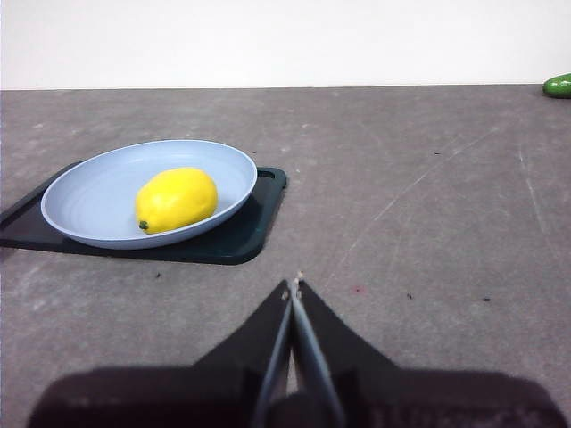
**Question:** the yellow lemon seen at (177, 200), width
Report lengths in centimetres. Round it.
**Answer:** 7

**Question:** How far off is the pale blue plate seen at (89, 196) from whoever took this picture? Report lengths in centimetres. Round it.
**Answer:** 40

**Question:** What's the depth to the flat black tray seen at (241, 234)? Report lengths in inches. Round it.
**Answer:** 14

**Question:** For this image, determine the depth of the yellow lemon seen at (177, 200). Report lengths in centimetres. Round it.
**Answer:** 32

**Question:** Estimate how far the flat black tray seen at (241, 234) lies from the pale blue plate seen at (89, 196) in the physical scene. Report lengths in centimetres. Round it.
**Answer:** 17

